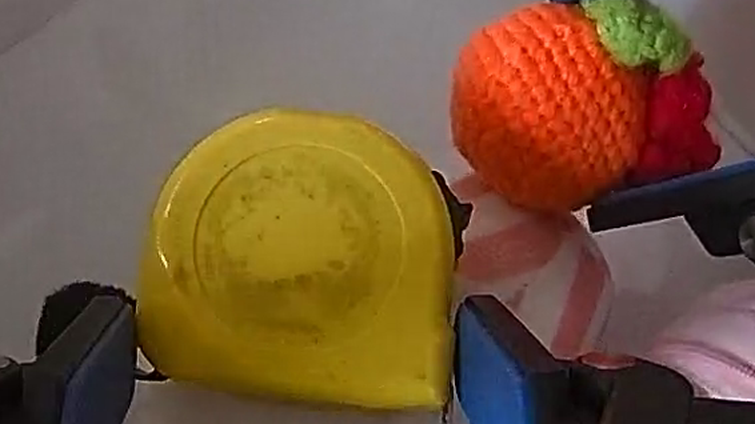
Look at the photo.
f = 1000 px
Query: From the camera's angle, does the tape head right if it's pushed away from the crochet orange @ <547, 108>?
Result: no
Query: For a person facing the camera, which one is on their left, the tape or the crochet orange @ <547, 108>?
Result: the crochet orange
